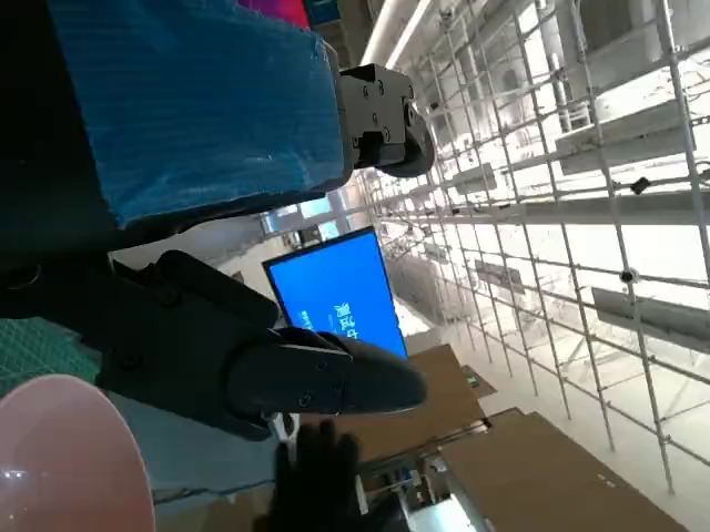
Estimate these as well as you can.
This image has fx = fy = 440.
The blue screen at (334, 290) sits 1.34 metres from the camera.
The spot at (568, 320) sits 4.28 metres from the camera.
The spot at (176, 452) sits 1.06 metres from the camera.
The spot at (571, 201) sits 3.62 metres from the camera.
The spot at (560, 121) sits 3.50 metres from the camera.
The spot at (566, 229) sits 3.87 metres from the camera.
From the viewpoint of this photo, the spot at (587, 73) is 3.05 metres away.
